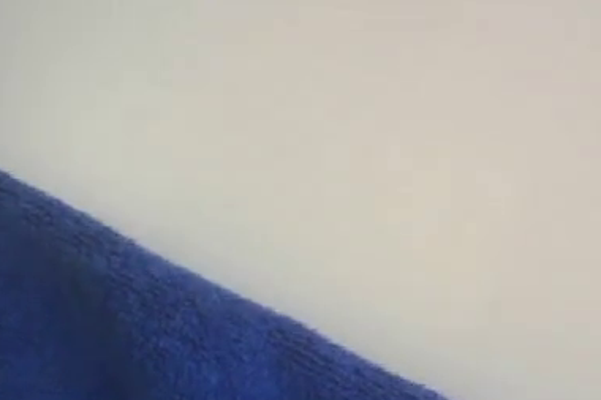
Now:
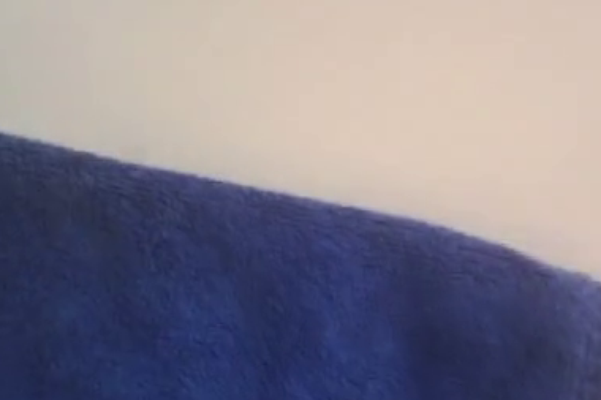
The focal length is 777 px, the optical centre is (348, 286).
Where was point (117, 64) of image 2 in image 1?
[199, 13]
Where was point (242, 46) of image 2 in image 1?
[346, 13]
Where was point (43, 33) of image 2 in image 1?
out of view
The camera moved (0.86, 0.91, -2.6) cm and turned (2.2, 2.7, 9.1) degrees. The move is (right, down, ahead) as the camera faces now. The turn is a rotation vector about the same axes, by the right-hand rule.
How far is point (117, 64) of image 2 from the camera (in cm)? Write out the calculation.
In image 1: (199, 13)
Lens distortion: small
With the camera's turn undone = (199, 13) rotated by (-2.2, -2.7, -9.1) degrees = (124, 73)
Shift in y = 73 - 64 = 9 px, too small to triangulate
Depth ≈ 17.9 cm
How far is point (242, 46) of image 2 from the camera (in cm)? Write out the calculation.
In image 1: (346, 13)
Lens distortion: small
With the camera's turn undone = (346, 13) rotated by (-2.2, -2.7, -9.1) degrees = (269, 52)
Shift in x = 269 - 242 = 27 px
Pixels from centre = 269 - 348 = -79 px
Depth = (focal length * move right - pixels from centre * move ahead) / shift = (777 * 0.86 - (-79) * (-2.6)) / 27 = (668.22 - 205.4) / 27 = 462.82 / 27 = 17.1 cm
